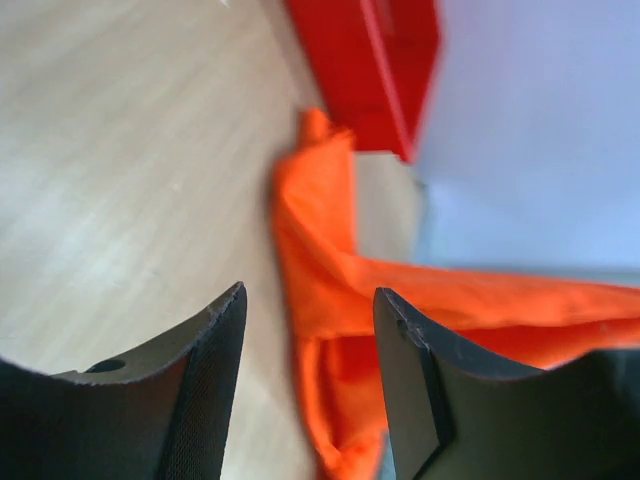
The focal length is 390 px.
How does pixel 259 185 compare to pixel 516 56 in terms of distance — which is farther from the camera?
pixel 516 56

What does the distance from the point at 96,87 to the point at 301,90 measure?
189 mm

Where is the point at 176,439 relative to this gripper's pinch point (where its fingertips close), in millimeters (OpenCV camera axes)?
(-24, 19, -76)

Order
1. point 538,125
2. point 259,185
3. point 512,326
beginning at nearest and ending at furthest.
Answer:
1. point 259,185
2. point 512,326
3. point 538,125

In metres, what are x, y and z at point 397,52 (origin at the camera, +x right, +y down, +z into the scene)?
(0.103, -0.256, 0.526)

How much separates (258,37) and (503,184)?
0.487 meters

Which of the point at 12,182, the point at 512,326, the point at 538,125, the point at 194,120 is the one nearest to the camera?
the point at 12,182

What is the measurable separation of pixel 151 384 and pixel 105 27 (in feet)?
0.666

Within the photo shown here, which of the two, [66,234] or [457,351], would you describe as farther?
[66,234]

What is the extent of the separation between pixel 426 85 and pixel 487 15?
0.448 feet

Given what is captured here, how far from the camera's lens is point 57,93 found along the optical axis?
176 mm

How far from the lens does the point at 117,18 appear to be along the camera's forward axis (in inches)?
7.88

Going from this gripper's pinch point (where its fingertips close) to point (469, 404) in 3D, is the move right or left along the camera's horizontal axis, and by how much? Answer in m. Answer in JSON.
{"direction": "right", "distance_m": 0.026}

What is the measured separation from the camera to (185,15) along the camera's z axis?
23.6 cm

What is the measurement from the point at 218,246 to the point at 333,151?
6.22 inches

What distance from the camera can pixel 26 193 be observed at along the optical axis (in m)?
0.167

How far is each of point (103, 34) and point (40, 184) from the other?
83mm

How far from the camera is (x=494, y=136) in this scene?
1.936ft

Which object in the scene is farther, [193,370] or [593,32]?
[593,32]

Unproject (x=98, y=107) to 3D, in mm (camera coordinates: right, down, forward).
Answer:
(-110, -67, 192)

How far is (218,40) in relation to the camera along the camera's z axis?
259 mm

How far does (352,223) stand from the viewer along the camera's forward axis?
0.397m

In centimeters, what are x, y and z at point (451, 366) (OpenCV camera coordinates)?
(2.4, 2.3, 7.2)

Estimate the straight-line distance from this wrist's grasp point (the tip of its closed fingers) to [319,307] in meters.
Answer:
0.184

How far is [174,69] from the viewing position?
0.230 metres

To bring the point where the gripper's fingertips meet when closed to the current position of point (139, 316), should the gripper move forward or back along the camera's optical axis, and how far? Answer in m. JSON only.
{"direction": "forward", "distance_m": 0.064}

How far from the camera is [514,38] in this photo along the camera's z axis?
504 millimetres
